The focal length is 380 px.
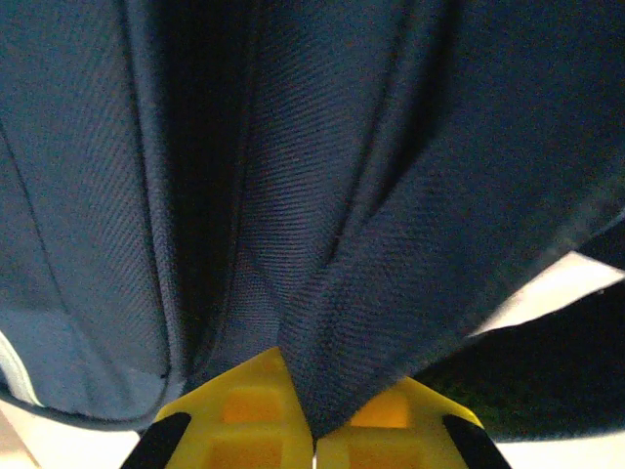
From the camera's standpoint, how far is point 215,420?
62 mm

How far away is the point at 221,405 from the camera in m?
0.066

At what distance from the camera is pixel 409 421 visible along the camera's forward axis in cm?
6.3

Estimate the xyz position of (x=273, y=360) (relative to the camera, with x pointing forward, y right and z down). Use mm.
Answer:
(83, -8, 28)

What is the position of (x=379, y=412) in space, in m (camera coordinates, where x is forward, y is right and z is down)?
(0.068, 0.013, 0.032)

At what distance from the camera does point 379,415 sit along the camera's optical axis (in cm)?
6.7

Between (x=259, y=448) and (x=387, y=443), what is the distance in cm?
2.0

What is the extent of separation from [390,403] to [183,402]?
0.037 metres

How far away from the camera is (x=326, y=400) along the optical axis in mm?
69

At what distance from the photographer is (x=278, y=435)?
0.058 metres

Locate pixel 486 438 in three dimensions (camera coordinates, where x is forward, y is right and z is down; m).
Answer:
(0.057, 0.027, 0.031)

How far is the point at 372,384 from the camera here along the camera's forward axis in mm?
68

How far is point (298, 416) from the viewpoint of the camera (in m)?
0.063

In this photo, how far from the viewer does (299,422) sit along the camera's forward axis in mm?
61
